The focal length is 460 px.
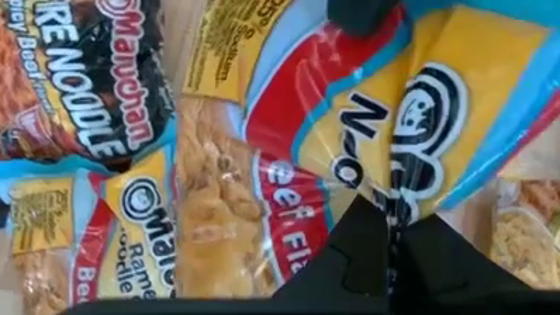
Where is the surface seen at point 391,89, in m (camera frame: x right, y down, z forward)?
(0.026, -0.016, 0.101)

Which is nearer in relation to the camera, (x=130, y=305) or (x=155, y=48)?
(x=130, y=305)

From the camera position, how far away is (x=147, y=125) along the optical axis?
0.876 feet

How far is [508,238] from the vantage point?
0.297 m

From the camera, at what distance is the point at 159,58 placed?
280mm

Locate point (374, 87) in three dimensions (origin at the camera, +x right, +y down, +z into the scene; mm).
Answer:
(22, -16, 103)

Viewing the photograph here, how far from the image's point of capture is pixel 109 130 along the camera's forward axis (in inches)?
10.34

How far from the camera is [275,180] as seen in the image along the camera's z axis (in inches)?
4.81

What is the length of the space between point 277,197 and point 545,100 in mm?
69

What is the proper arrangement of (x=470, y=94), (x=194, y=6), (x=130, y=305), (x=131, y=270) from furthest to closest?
(x=194, y=6) > (x=131, y=270) > (x=470, y=94) > (x=130, y=305)

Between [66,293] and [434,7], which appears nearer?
[434,7]

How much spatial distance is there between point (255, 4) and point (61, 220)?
0.182m

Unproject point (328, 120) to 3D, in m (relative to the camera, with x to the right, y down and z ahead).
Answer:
(0.012, -0.009, 0.107)

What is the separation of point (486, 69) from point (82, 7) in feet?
0.768

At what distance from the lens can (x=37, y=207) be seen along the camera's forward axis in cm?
25.3

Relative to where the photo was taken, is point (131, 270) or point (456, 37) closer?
point (456, 37)

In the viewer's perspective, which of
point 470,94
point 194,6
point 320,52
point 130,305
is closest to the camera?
point 130,305

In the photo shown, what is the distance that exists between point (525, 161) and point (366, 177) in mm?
301

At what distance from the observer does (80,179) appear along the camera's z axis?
257mm

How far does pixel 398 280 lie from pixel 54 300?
0.715 ft

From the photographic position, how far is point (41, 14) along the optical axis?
0.832ft

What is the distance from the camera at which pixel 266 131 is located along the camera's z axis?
0.385ft

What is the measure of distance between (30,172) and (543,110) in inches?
10.08
